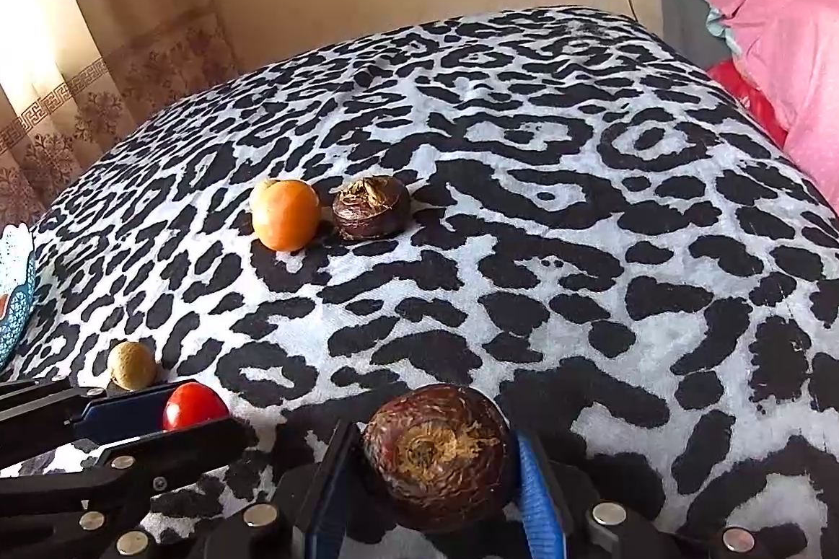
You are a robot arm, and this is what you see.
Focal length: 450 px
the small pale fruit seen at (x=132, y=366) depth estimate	18.8 centimetres
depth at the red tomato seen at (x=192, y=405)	14.5 centimetres
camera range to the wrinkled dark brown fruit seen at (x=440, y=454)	10.5 centimetres
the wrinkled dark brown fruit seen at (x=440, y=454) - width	3.8 centimetres
